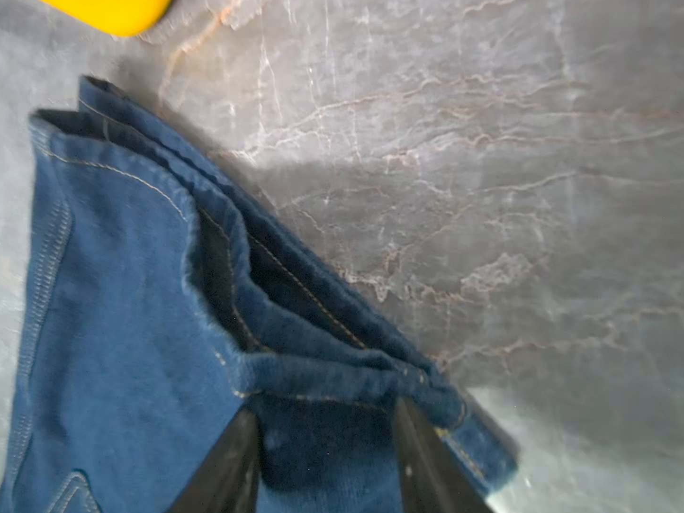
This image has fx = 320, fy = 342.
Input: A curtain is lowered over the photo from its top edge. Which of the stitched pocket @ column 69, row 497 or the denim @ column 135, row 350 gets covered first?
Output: The denim
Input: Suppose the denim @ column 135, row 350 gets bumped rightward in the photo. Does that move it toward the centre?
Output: Yes
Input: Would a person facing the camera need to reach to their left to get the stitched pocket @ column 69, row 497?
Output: No
